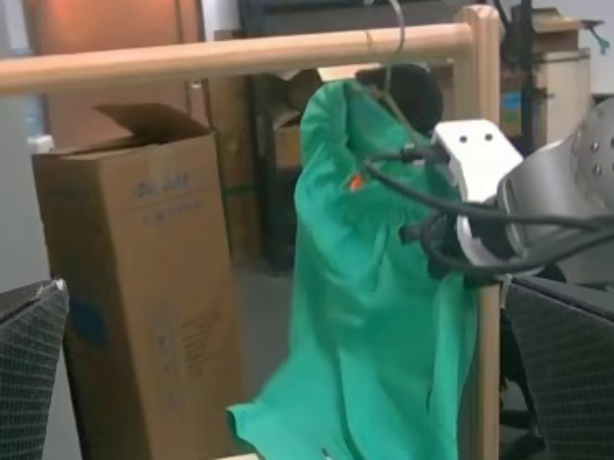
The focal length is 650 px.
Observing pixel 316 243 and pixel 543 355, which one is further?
pixel 316 243

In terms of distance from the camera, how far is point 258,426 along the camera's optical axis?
48.7 centimetres

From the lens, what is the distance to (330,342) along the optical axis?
0.478 meters

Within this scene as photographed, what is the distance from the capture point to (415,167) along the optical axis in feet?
1.457

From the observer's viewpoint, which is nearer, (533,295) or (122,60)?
(533,295)

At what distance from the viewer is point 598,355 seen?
0.270 feet

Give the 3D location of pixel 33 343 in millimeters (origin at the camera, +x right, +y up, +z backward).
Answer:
(-37, -16, -84)

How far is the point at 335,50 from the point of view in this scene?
470 millimetres

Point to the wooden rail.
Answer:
[86, 71]

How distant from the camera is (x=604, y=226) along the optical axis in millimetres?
306

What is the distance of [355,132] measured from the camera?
0.464 m

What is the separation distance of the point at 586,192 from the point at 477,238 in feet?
0.207

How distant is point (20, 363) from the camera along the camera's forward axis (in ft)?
0.259

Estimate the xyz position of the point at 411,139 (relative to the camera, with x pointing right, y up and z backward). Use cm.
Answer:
(6.8, 6.0, -44.5)

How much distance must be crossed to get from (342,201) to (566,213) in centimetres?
17.1

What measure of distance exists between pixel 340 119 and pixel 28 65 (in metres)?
0.228

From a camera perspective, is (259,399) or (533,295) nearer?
(533,295)

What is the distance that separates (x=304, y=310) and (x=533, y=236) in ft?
0.674
